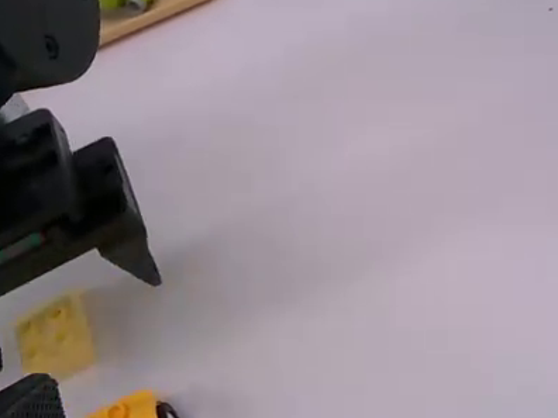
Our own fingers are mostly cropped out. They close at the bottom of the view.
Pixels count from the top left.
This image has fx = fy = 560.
Query: Must the end effector translate rightward to align with the block located at (54, 334)?
Result: No
